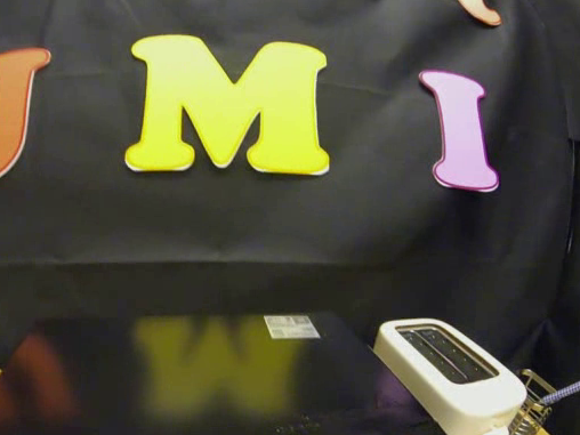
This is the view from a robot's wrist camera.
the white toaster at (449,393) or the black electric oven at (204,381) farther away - The white toaster.
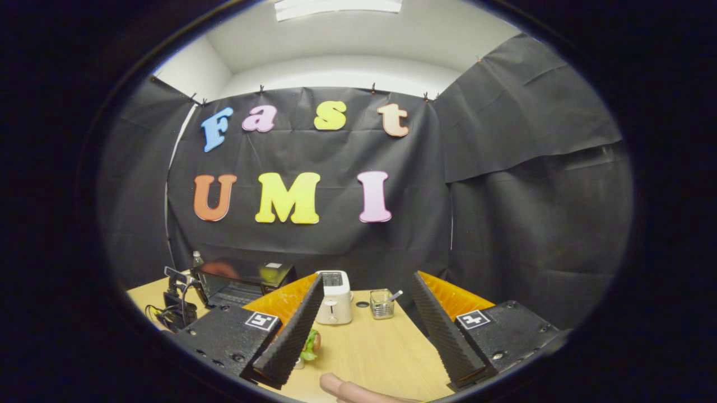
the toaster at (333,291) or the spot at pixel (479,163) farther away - The spot at pixel (479,163).
